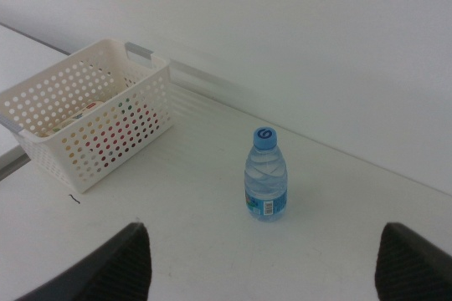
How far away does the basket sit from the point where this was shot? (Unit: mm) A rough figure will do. In this image, the depth of the basket is roughly 778 mm.
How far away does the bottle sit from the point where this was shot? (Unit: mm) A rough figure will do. In this image, the depth of the bottle is roughly 519 mm.
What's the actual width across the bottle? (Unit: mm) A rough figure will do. To grasp the bottle, the gripper must open about 58 mm.
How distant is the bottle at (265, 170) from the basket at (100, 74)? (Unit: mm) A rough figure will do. The distance from the basket at (100, 74) to the bottle at (265, 170) is 450 mm.
